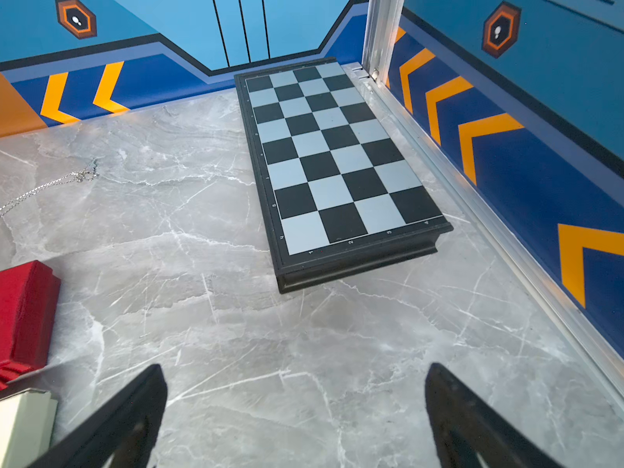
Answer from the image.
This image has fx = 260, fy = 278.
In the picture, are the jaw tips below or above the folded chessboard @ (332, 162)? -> below
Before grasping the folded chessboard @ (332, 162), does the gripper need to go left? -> no
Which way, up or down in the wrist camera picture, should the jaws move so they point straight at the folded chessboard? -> up
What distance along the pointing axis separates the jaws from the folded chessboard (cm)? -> approx. 21.5 cm
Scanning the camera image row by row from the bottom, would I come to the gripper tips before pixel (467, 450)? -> no
